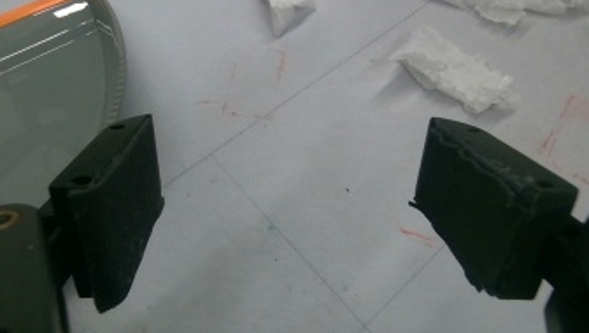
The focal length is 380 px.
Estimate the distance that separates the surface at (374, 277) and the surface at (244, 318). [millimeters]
My estimate is 51 mm.
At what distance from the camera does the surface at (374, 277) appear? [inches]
It's 5.7 in away.
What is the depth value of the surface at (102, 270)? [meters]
The surface at (102, 270) sits about 0.075 m away.
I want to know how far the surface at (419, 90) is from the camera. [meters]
About 0.190 m.
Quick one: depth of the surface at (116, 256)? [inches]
3.0 in or so.
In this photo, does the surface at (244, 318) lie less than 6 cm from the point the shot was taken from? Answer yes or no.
No.
